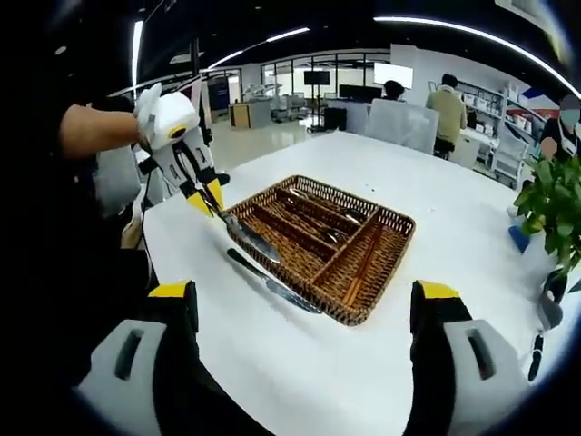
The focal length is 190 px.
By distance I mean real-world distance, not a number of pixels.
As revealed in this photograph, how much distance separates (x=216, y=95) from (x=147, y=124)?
6530 mm

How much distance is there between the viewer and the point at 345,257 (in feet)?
1.13

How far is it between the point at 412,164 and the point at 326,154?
0.40m

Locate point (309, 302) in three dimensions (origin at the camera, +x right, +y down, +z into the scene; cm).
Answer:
(1.4, 16.2, 28.1)

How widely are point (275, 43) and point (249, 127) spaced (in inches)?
114.24

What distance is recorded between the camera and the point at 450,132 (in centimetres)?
160.8

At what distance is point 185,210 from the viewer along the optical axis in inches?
20.05

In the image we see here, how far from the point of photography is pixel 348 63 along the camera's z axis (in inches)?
183.94

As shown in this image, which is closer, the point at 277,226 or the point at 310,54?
the point at 277,226

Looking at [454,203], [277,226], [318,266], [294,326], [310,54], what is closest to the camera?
[294,326]

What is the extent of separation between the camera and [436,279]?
283 mm

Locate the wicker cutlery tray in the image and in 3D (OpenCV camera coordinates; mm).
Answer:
(381,254), at (162, 104, 350)

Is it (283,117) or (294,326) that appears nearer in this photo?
(294,326)

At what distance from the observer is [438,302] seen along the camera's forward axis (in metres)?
0.07

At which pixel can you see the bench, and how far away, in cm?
(437, 195), 52.7 cm

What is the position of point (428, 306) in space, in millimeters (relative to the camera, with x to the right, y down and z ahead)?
(62, 50, 68)

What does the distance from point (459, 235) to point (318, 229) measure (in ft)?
1.25

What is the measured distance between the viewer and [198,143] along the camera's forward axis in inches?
9.63

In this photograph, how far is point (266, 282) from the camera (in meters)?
0.32
